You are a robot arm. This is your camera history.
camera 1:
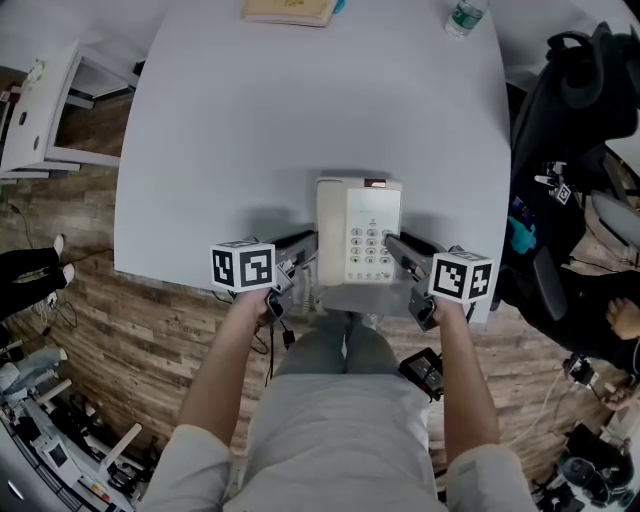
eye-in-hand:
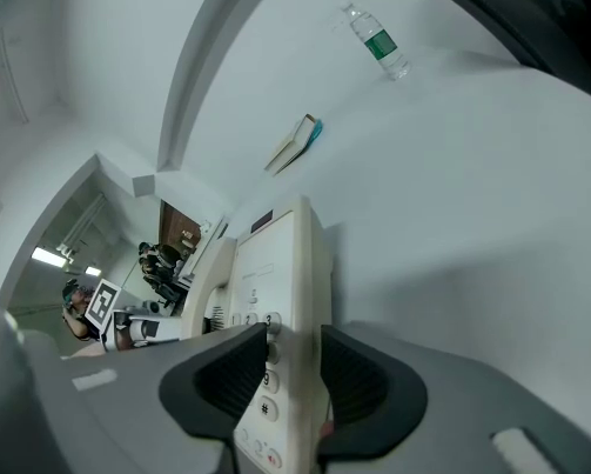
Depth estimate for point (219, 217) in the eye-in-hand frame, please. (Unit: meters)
~1.61 m
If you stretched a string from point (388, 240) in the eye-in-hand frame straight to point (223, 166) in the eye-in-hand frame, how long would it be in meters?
~1.42 m
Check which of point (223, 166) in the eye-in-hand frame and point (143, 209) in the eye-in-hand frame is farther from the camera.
Point (143, 209) in the eye-in-hand frame
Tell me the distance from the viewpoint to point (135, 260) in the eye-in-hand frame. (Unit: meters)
~4.36 m
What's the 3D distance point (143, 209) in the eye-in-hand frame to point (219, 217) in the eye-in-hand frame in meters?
~1.65 m
